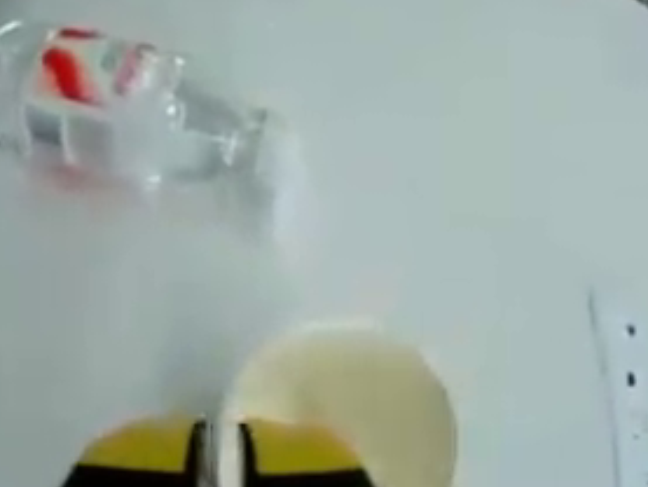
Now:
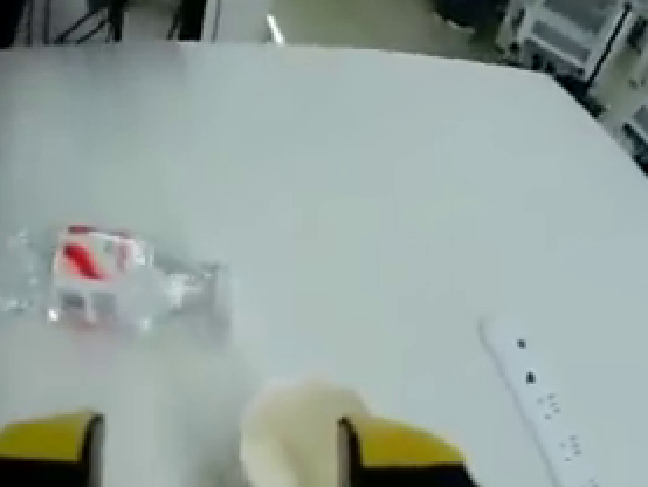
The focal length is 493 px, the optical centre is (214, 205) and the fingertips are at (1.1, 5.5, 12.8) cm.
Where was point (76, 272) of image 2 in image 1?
[58, 91]
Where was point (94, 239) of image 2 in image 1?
[93, 47]
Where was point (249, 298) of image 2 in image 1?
[310, 175]
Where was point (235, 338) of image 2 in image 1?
[277, 225]
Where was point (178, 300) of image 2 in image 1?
[205, 154]
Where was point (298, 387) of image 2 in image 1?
[342, 335]
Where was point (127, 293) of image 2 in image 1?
[128, 130]
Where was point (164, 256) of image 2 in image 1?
[197, 88]
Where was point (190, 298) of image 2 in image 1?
[222, 154]
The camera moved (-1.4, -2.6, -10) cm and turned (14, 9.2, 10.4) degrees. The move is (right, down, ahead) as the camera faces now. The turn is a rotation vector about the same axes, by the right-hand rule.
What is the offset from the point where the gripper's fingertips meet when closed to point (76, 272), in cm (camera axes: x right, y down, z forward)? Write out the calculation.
Same point in image 1: (58, 91)
Lens distortion: small
Corrected for the turn = (58, 91) rotated by (-14, -9.2, -10.4) degrees = (-39, 248)
Disparity in x = -39 - 76 = -115 px
Pixels from centre = -39 - 214 = -253 px
Depth = (focal length * move right - pixels from centre * move ahead) / disparity = (493 * (-1.4) - (-253) * (-10)) / (-115) = (-690.2 - 2530) / (-115) = -3220.2 / (-115) = 28.0 cm
Right of the camera ≈ -8.2 cm
Down from the camera ≈ 4.0 cm
From the fingertips = (right, down, depth) - fingertips = (-8.2, 4.0, 28.0) - (1.1, 5.5, 12.8) = (-9.3, -1.5, 15.2) cm
Between the fingers? no
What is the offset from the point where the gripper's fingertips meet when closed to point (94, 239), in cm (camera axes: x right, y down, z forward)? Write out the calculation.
Same point in image 1: (93, 47)
Lens distortion: small
Corrected for the turn = (93, 47) rotated by (-14, -9.2, -10.4) degrees = (-5, 199)
Disparity in x = -5 - 94 = -99 px
Pixels from centre = -5 - 214 = -219 px
Depth = (focal length * move right - pixels from centre * move ahead) / disparity = (493 * (-1.4) - (-219) * (-10)) / (-99) = (-690.2 - 2190) / (-99) = -2880.2 / (-99) = 29.1 cm
Right of the camera ≈ -7.3 cm
Down from the camera ≈ 2.1 cm
From the fingertips = (right, down, depth) - fingertips = (-7.3, 2.1, 29.1) - (1.1, 5.5, 12.8) = (-8.4, -3.4, 16.3) cm
Between the fingers? no
